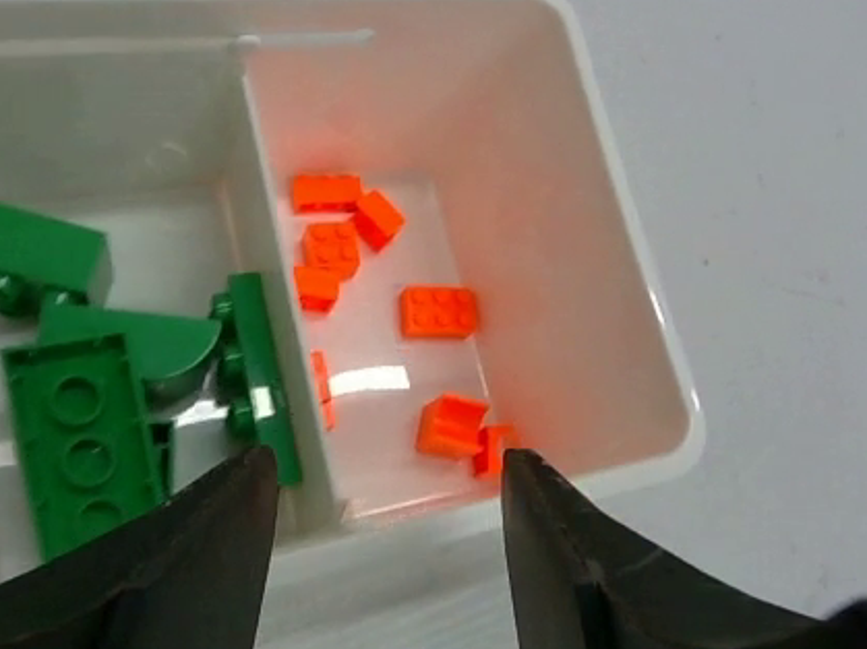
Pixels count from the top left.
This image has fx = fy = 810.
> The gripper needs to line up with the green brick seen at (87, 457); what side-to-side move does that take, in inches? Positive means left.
3.2
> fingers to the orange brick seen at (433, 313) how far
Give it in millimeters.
136
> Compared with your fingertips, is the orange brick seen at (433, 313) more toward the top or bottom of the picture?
top
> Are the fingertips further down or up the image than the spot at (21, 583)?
up
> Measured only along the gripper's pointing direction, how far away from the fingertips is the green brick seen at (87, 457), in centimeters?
3.2
